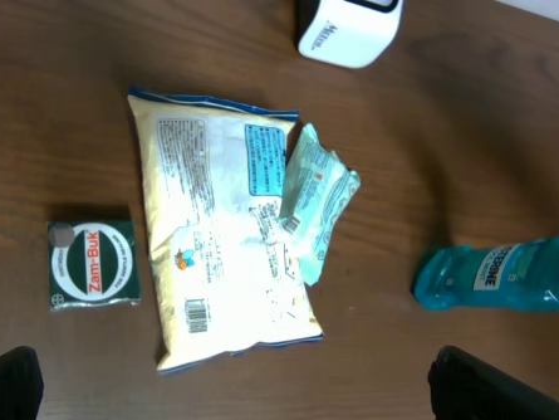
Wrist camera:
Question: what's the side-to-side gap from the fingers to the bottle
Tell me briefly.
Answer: Just about 230 mm right.

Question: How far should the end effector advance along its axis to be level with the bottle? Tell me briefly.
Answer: Still 194 mm.

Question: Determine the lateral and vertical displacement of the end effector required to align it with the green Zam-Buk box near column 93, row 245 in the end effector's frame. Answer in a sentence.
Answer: Move the gripper 100 mm left and 69 mm down.

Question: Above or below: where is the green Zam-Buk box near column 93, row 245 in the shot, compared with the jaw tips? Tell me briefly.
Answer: The green Zam-Buk box near column 93, row 245 appears above the jaw tips in the shot.

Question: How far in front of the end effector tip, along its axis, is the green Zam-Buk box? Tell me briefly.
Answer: 187 mm ahead.

